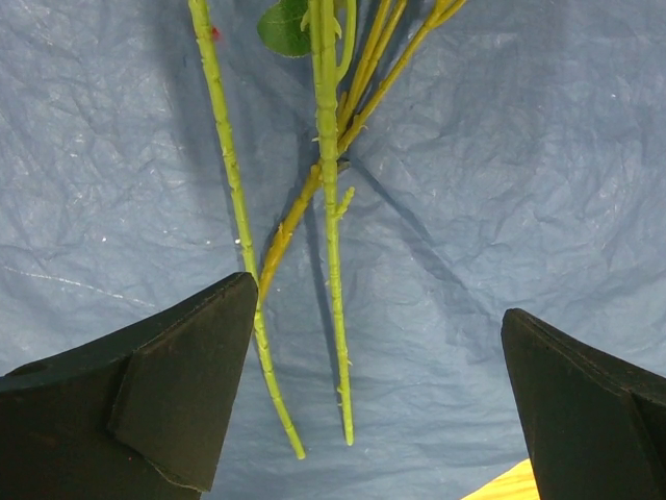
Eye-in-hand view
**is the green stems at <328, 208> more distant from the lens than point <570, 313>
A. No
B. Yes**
A

